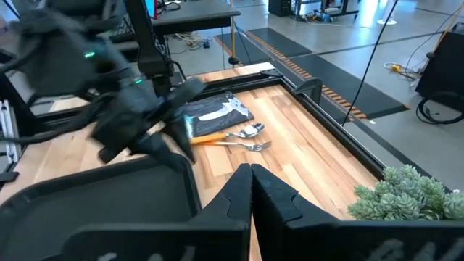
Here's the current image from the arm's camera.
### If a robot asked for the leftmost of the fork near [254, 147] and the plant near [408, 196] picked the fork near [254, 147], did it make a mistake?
no

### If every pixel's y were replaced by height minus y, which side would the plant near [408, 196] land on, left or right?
right

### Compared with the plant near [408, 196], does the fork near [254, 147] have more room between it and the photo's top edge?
no

